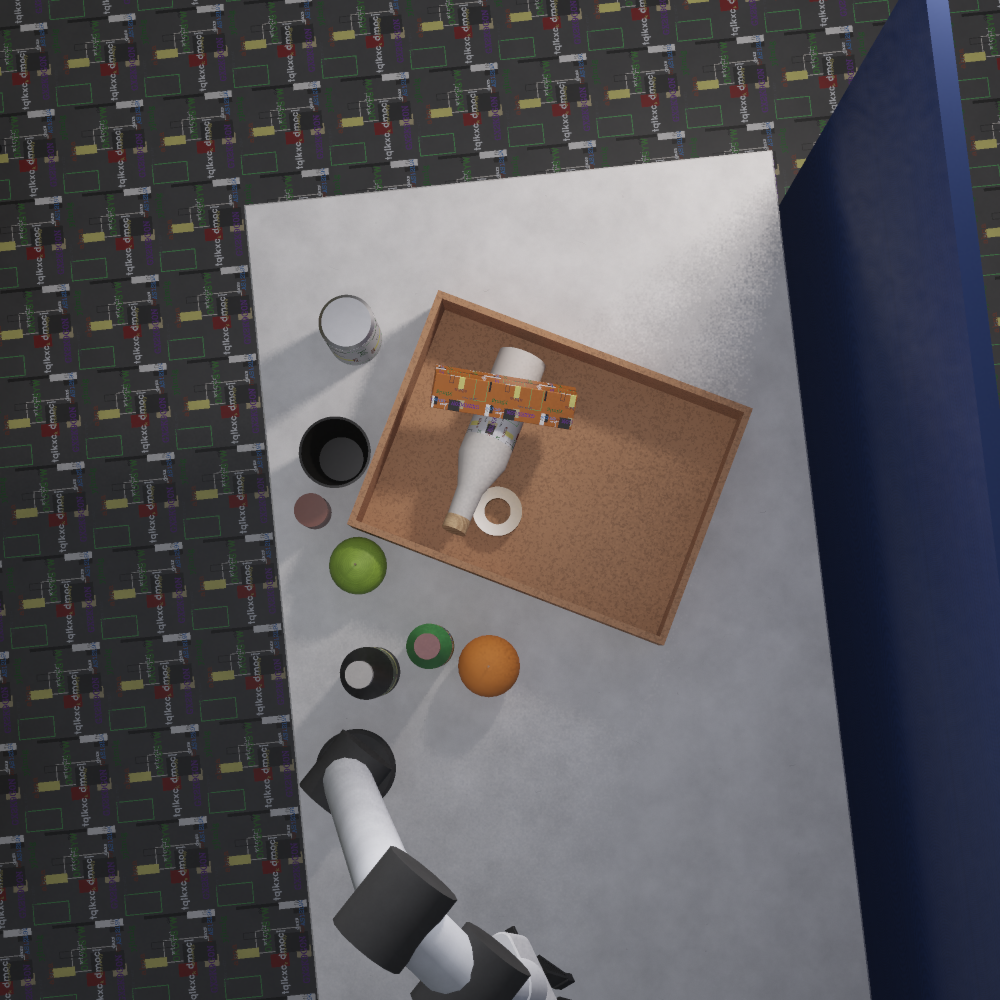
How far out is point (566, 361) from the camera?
2.231 metres

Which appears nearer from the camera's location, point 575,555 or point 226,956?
point 575,555

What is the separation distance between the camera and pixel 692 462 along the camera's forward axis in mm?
2219

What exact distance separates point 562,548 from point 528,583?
0.195ft

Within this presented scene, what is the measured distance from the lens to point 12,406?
3128 millimetres

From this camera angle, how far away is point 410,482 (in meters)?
2.221

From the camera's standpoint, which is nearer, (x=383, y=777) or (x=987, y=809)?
(x=987, y=809)

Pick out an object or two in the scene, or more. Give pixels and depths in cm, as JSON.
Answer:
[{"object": "can", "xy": [350, 329], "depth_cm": 211.7}]

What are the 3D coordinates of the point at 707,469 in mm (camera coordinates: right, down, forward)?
(254, -37, 2218)

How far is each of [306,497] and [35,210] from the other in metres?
1.239

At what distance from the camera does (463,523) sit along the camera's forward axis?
213.4 cm

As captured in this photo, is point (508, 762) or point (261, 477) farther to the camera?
point (261, 477)

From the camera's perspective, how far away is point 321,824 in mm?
2192

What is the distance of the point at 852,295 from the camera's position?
2.147 metres

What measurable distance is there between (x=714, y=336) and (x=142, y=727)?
1349 millimetres

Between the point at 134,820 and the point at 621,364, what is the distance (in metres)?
1.381

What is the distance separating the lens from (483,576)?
2.143m

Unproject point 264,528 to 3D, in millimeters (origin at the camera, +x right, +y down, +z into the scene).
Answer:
(-403, 49, 3106)
